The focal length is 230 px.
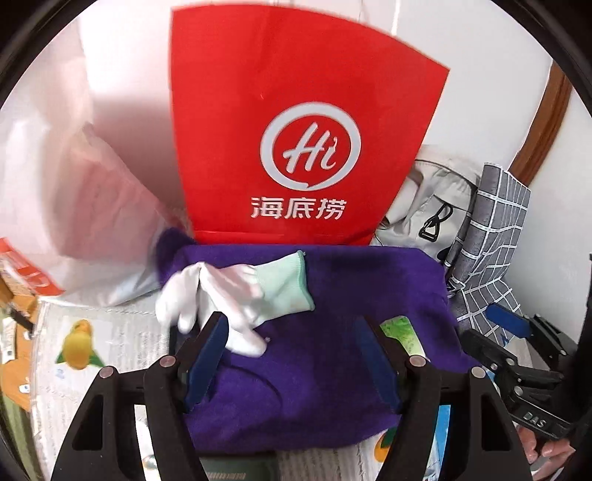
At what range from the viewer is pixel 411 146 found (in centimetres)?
18.0

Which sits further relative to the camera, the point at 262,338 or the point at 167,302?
the point at 262,338

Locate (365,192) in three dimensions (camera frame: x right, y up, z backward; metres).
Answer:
(0.076, 0.067, -0.220)

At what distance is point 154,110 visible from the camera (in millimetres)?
194

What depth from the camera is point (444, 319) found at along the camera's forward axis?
24.5cm

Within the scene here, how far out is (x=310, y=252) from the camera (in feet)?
0.881

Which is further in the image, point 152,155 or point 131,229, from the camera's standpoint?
point 152,155

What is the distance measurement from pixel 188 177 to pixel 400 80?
20.0 centimetres

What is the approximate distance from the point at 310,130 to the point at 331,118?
0.063ft

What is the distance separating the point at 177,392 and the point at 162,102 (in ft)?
0.940

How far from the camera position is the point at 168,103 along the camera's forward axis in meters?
0.192

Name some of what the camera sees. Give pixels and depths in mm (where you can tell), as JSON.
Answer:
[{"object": "purple towel", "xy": [333, 333], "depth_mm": 242}, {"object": "red paper bag", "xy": [296, 148], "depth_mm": 170}, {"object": "pale green cuff", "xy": [285, 286], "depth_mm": 249}, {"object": "white plastic bag", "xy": [93, 207]}, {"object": "green tissue pack", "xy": [403, 333], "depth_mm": 229}]

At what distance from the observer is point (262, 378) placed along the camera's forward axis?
0.196 meters

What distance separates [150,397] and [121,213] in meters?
0.170

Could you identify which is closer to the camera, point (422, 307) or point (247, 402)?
point (247, 402)

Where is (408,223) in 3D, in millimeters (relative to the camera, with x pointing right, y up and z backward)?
(167, 49, -297)

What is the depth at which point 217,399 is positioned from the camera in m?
0.173

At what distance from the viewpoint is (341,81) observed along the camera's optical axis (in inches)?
5.01
